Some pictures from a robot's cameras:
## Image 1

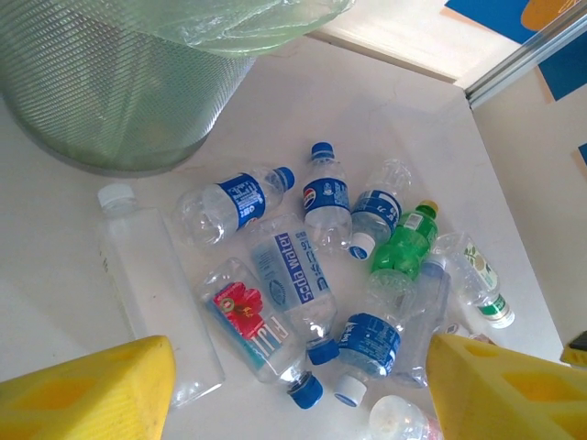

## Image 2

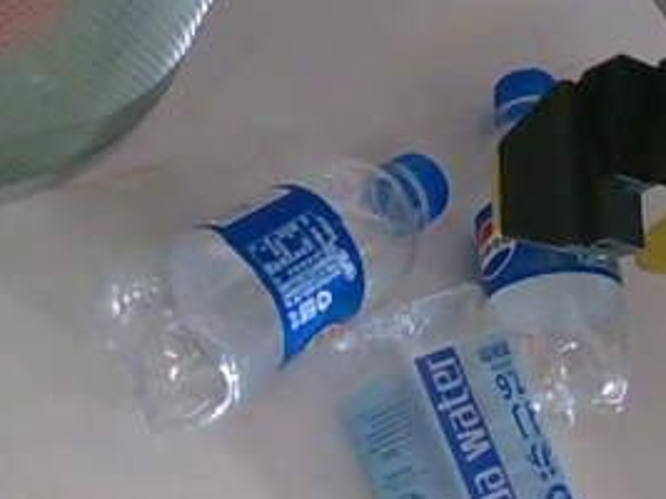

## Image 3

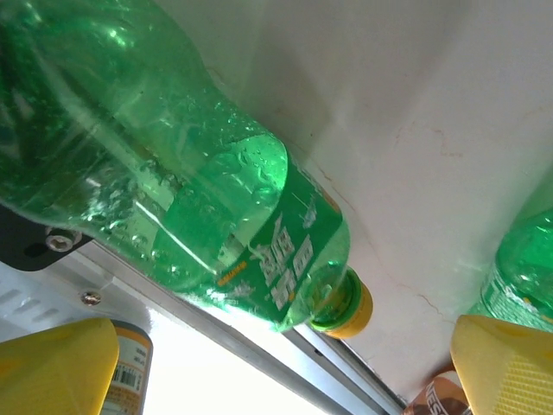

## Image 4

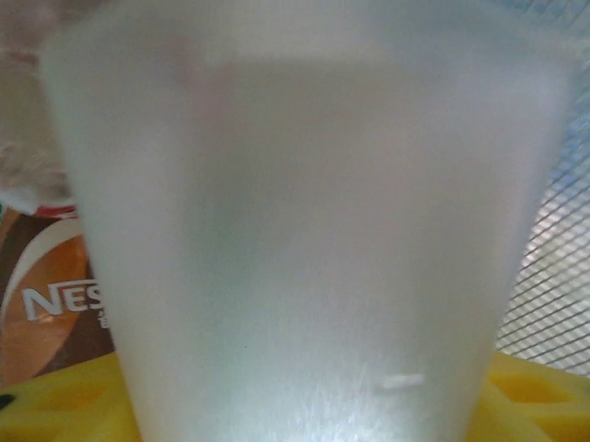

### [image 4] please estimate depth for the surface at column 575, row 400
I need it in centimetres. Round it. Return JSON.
{"answer_cm": 6}

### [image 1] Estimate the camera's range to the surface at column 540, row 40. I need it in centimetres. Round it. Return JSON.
{"answer_cm": 75}

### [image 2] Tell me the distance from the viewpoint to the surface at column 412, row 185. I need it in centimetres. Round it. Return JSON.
{"answer_cm": 39}

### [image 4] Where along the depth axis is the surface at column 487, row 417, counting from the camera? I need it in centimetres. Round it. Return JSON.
{"answer_cm": 6}

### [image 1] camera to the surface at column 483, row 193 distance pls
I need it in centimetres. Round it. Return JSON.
{"answer_cm": 71}

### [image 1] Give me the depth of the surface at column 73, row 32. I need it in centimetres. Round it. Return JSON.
{"answer_cm": 21}

